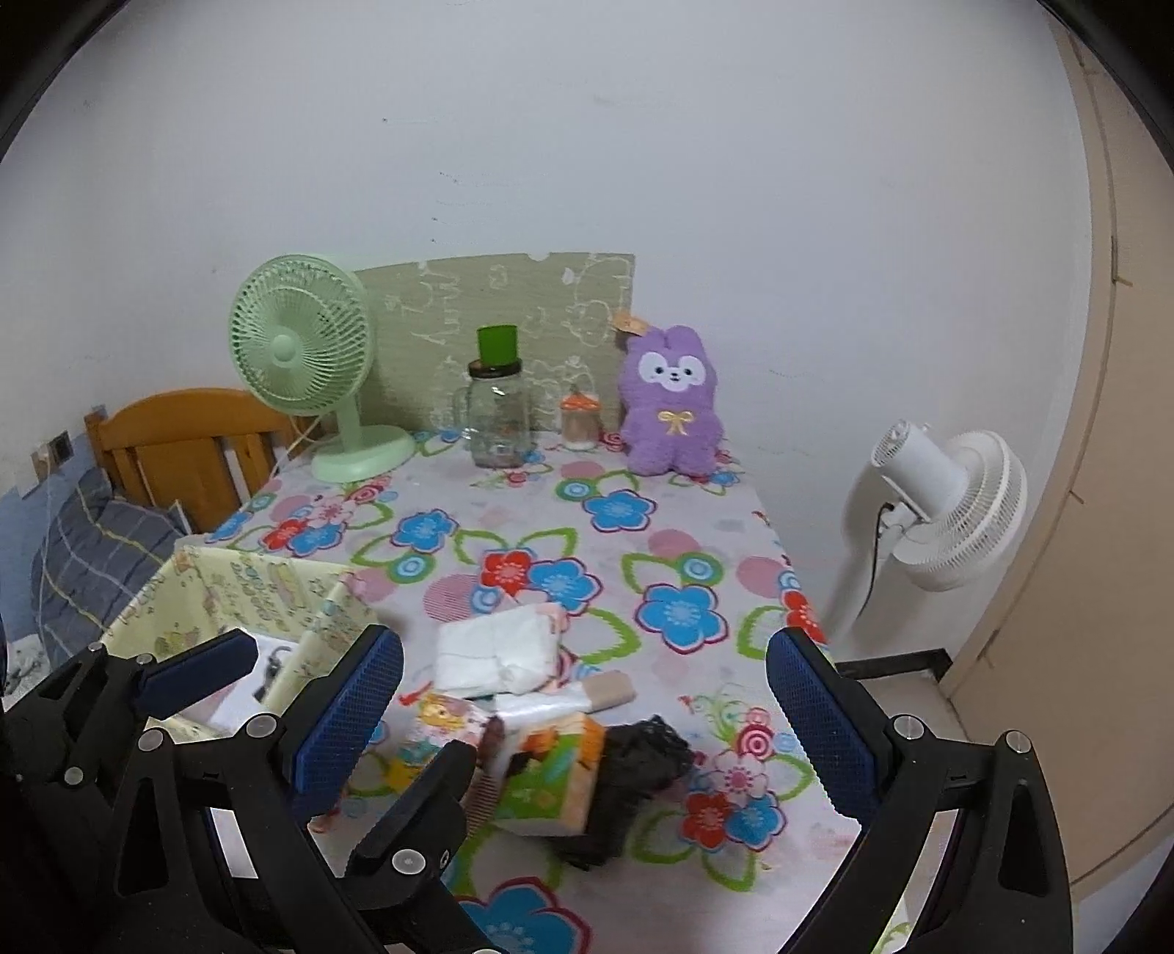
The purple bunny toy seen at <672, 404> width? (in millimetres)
~122 millimetres
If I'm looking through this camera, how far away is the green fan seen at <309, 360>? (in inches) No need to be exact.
~18 inches
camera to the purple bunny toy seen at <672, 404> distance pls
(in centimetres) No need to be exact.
~56 centimetres
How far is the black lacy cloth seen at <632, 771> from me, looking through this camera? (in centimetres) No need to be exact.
~22 centimetres
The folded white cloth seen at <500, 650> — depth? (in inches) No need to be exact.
~12 inches
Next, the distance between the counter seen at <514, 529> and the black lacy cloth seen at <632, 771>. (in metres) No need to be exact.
~0.31 metres
